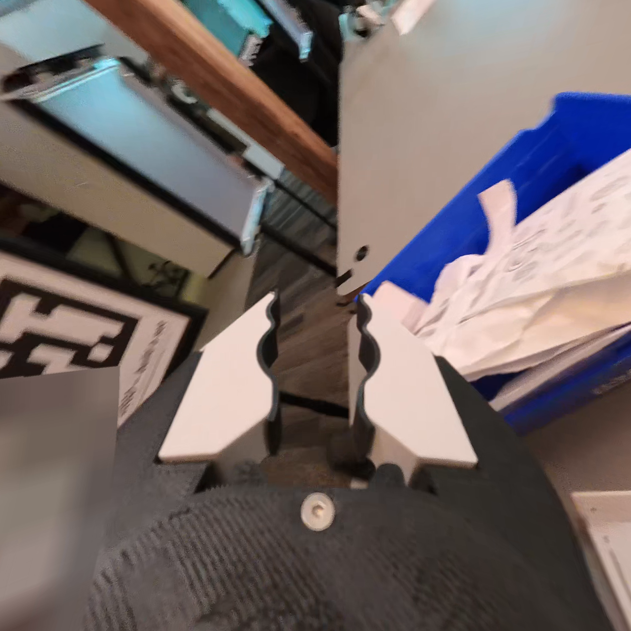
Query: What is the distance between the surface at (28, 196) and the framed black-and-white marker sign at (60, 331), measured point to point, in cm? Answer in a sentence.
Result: Between the surface at (28, 196) and the framed black-and-white marker sign at (60, 331), the distance is 584.2 cm.
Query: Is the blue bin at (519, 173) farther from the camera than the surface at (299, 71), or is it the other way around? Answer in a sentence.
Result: Of the blue bin at (519, 173) and the surface at (299, 71), the one sitting further away is the surface at (299, 71).
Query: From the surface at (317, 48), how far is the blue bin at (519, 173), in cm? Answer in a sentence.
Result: The estimated distance from the blue bin at (519, 173) to the surface at (317, 48) is 163.9 cm.
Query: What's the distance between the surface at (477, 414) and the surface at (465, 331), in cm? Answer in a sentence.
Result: The surface at (477, 414) and the surface at (465, 331) sit about 16.6 cm from each other.
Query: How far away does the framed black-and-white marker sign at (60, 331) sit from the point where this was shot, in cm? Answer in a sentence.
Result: The distance from the camera to the framed black-and-white marker sign at (60, 331) is 37.9 cm.
